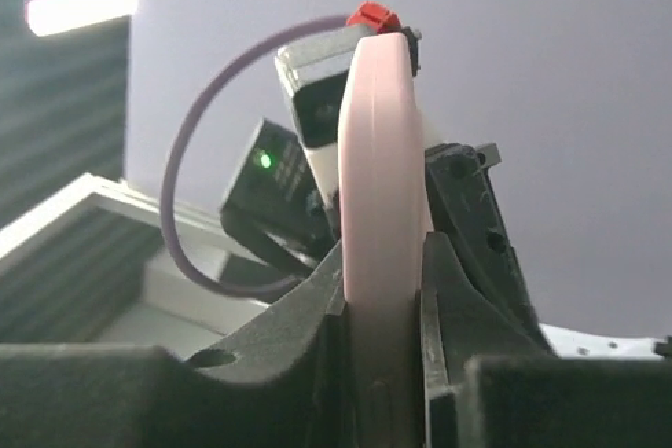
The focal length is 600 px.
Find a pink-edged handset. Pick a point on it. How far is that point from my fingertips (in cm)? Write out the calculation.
Where the fingertips would meet: at (397, 241), depth ≈ 14.9 cm
Pink-edged handset: at (378, 133), depth ≈ 9.3 cm
Ahead = object depth − fingertip depth = 9.3 − 14.9 = -5.6 cm
Right of the fingertips ≈ -0.1 cm
Down from the fingertips ≈ -2.4 cm
Distance = √(ahead² + right² + down²) = √((-5.6)² + (-0.1)² + (-2.4)²) = 6.1 cm
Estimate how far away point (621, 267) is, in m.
0.80
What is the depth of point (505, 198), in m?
0.80
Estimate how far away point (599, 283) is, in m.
0.82
